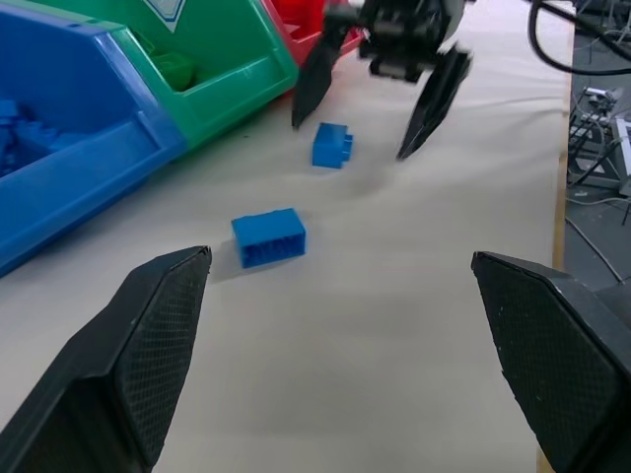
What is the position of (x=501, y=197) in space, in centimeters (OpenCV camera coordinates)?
(11.7, -2.5, 24.0)

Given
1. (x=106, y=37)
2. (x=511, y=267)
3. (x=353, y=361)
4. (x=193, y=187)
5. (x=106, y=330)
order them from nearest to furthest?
(x=106, y=330) → (x=511, y=267) → (x=353, y=361) → (x=106, y=37) → (x=193, y=187)

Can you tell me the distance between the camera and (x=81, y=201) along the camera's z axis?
6.77 inches

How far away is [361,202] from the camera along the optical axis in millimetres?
232

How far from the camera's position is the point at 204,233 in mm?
208

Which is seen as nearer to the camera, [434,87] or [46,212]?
[46,212]

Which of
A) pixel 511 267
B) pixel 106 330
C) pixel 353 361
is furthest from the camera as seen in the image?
pixel 353 361

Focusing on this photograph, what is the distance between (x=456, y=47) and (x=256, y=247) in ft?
0.596

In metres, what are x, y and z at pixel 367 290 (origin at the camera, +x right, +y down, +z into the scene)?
(0.025, 0.024, 0.182)

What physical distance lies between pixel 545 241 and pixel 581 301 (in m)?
0.165

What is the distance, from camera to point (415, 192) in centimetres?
24.1

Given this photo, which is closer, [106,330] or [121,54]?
[106,330]

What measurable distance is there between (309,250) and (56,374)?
150mm

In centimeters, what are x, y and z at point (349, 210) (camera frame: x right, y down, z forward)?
(2.1, -1.6, 22.6)

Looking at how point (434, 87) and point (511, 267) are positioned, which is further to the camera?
point (434, 87)

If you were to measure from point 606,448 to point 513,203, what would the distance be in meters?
0.201

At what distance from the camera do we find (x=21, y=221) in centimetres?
15.4

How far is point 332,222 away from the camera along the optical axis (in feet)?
0.717

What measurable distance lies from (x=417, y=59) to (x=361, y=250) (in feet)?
0.460

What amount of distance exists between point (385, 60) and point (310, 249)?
0.501 ft

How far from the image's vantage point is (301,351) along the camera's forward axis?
0.510ft

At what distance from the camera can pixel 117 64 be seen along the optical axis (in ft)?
0.628

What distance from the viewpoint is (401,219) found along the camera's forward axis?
0.221m
